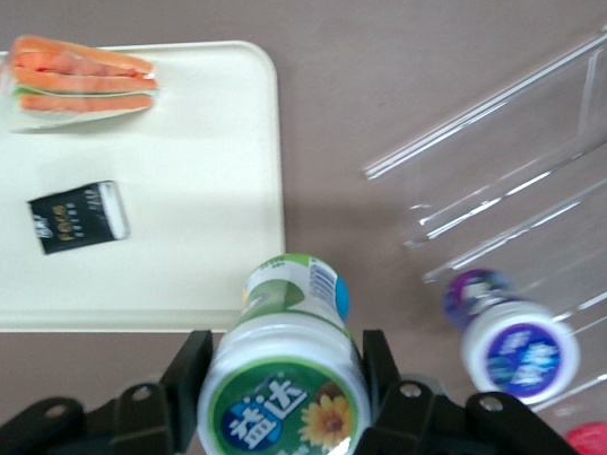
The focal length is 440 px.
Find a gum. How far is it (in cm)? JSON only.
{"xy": [286, 395], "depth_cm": 12.8}
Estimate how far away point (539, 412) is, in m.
0.417
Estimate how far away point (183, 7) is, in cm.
38.6
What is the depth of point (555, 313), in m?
0.406
